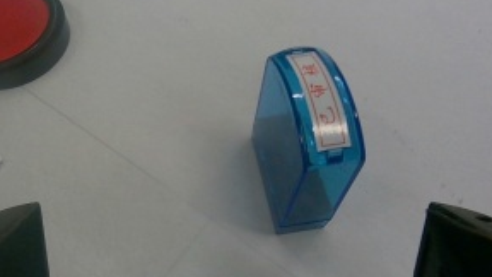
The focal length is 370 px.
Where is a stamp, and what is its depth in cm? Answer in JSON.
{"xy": [308, 142], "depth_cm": 10.9}
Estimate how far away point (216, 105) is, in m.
0.18
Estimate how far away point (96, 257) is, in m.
0.15
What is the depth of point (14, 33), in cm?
19.4
